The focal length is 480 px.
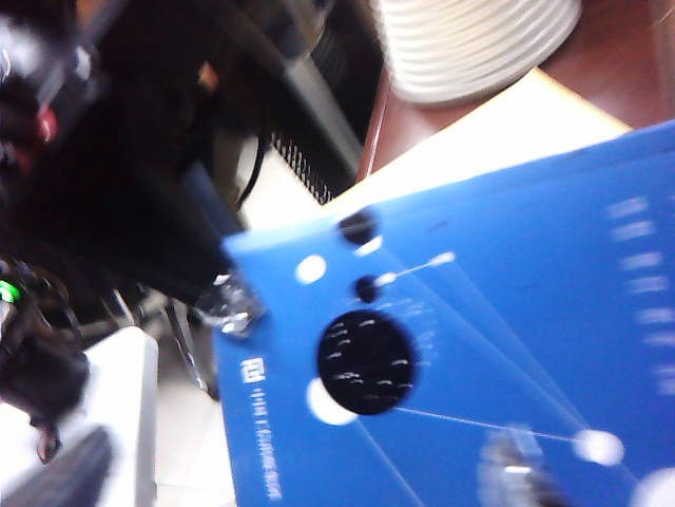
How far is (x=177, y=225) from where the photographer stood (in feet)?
0.540

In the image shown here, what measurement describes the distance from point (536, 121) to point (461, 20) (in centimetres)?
10.5

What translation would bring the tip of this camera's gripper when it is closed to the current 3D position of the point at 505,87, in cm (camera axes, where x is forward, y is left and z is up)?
(29.9, -14.2, 17.2)

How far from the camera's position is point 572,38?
0.393m

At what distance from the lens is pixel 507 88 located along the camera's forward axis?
39.7 cm

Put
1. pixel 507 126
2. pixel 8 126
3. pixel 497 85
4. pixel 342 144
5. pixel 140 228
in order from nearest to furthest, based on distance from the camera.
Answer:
1. pixel 8 126
2. pixel 140 228
3. pixel 507 126
4. pixel 497 85
5. pixel 342 144

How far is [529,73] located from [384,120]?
0.431 ft

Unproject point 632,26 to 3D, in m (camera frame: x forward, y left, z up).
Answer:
(0.365, -0.220, 0.171)

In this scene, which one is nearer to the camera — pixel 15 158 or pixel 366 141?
pixel 15 158

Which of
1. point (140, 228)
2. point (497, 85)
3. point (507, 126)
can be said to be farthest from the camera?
point (497, 85)

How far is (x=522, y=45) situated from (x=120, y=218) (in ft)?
1.118

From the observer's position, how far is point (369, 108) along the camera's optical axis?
1.594 feet

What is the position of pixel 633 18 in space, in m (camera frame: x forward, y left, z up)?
(0.372, -0.225, 0.181)

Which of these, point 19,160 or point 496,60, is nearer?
point 19,160

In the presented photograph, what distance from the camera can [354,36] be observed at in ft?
1.683

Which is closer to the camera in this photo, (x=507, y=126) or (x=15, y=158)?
(x=15, y=158)

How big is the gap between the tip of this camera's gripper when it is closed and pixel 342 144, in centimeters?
42.2

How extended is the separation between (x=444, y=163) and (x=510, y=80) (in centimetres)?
10.5

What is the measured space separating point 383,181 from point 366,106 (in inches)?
5.98

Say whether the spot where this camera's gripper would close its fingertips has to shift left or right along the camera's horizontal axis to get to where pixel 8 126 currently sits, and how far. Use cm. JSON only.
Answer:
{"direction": "left", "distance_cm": 9.1}

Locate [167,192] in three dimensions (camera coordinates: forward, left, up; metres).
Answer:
(0.162, 0.059, 0.020)

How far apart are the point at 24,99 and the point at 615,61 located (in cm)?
37.1

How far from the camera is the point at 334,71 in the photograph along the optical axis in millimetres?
496

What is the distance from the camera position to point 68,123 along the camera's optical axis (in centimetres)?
14.8

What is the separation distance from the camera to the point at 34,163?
0.151m

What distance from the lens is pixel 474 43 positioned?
0.377 meters
